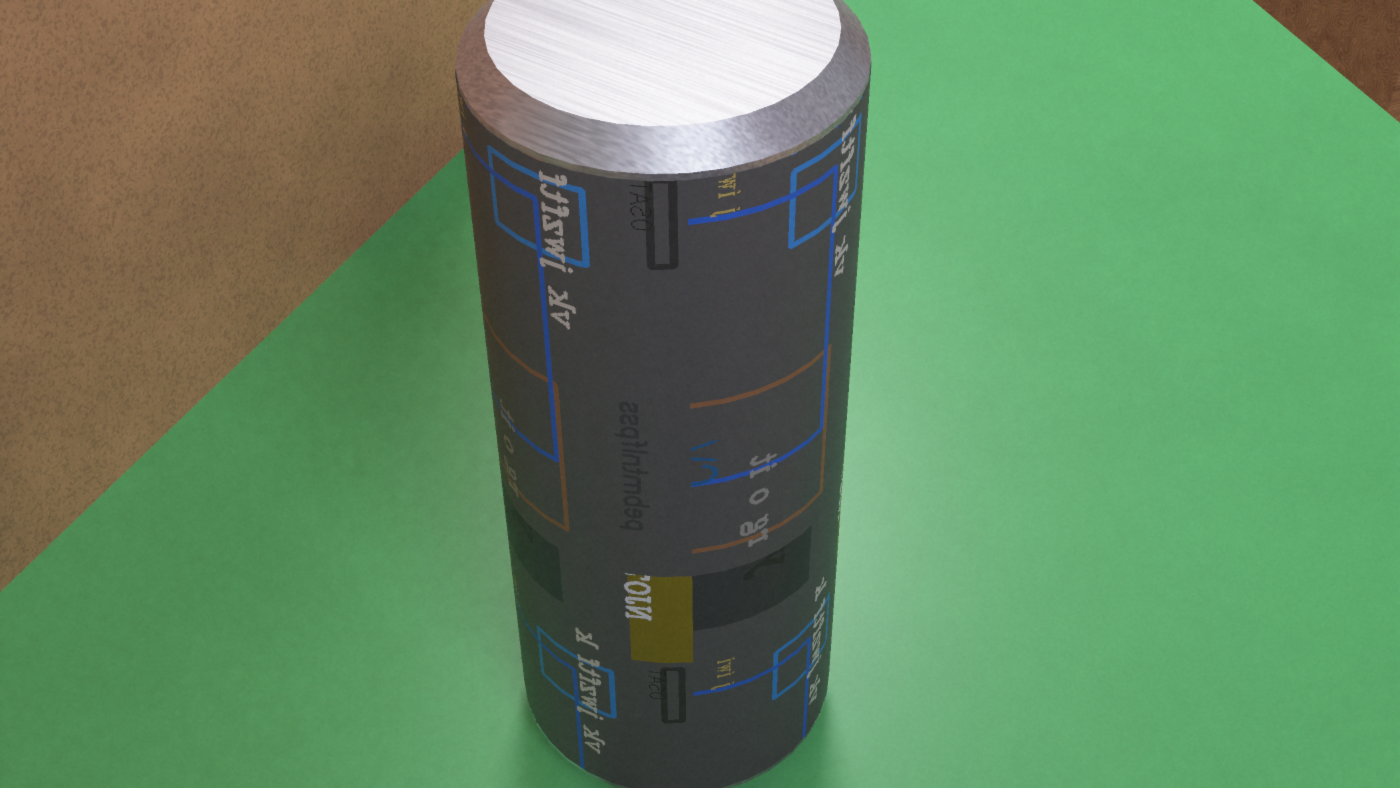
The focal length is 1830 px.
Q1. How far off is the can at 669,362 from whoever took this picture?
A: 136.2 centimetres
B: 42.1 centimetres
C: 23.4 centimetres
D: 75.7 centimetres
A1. C: 23.4 centimetres

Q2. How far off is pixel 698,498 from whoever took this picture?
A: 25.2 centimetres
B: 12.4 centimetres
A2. A: 25.2 centimetres

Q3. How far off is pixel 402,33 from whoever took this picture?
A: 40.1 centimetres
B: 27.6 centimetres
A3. A: 40.1 centimetres

